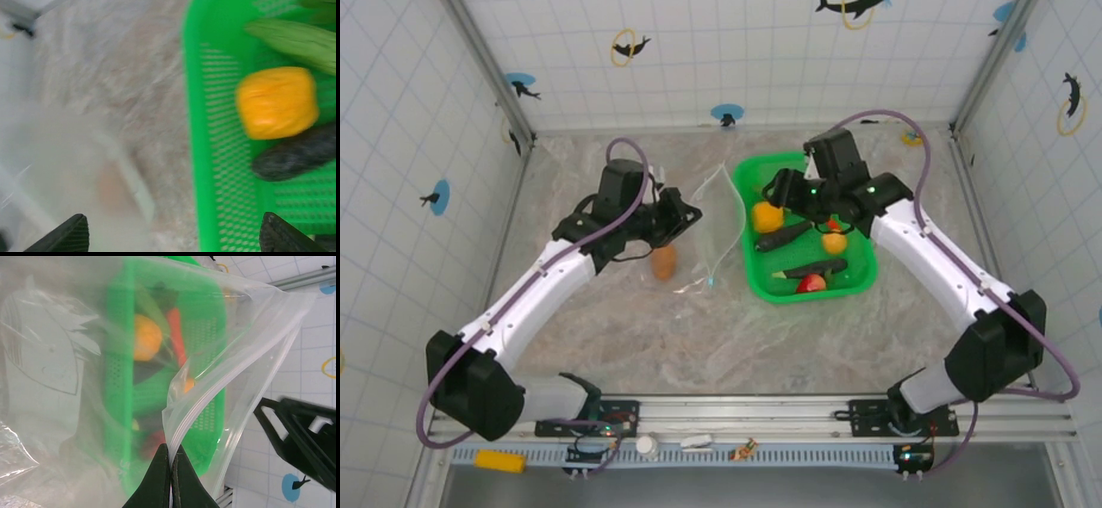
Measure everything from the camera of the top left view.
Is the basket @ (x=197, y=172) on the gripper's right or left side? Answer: right
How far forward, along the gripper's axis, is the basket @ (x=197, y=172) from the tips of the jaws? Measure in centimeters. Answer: 13.1 centimeters
